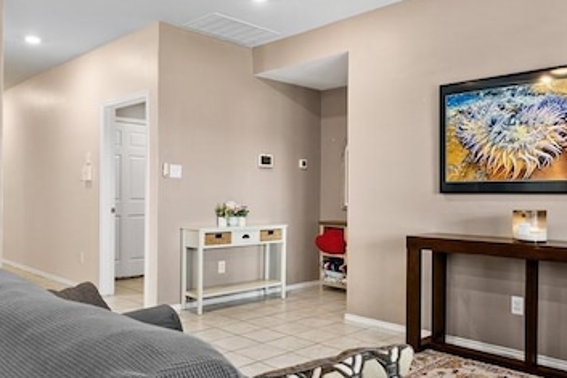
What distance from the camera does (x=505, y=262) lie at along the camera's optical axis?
351 cm

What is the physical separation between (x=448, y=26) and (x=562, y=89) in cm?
101

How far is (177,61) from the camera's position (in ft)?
16.2

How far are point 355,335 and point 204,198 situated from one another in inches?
82.6

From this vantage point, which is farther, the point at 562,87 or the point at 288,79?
the point at 288,79

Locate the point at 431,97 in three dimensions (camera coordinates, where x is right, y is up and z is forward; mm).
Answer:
(1166, 719, 3931)

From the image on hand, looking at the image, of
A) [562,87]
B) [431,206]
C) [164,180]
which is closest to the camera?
[562,87]

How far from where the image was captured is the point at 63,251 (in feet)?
20.2

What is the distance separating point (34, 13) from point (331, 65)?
2.75 m

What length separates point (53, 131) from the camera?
643 cm

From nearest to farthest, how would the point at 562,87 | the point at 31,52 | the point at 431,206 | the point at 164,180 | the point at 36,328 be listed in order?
the point at 36,328
the point at 562,87
the point at 431,206
the point at 164,180
the point at 31,52

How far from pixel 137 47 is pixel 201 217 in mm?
1811

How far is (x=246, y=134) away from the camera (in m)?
5.57

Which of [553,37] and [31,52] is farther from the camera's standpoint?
[31,52]

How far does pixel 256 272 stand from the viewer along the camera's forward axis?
227 inches

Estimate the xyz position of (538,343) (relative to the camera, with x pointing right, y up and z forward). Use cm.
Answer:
(172, -104, 332)

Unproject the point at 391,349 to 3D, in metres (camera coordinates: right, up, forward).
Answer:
(0.25, -0.38, 1.16)

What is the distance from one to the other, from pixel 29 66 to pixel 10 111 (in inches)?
53.5

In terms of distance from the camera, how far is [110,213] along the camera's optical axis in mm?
5594

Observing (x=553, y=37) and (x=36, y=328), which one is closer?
(x=36, y=328)

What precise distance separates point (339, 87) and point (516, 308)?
11.6ft

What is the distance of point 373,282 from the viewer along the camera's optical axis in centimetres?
435

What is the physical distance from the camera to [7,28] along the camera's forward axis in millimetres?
4904
